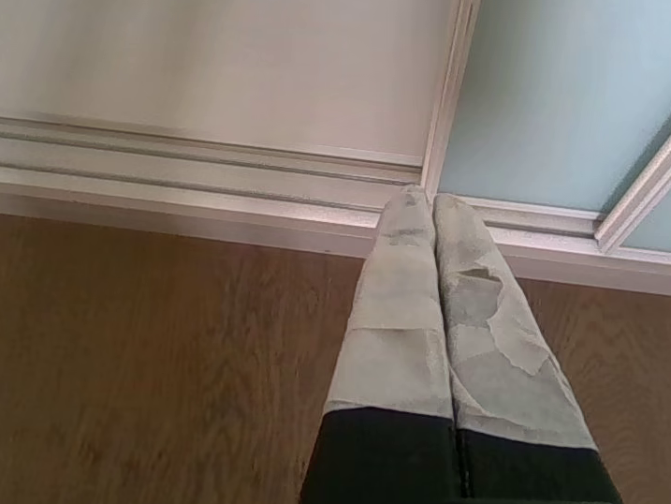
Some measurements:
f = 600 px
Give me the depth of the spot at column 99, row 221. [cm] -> 78.1
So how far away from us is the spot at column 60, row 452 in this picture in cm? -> 67.8
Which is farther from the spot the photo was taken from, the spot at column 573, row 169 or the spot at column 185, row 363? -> spot at column 185, row 363
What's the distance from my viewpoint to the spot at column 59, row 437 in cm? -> 68.5
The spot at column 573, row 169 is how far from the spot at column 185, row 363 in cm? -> 48.0
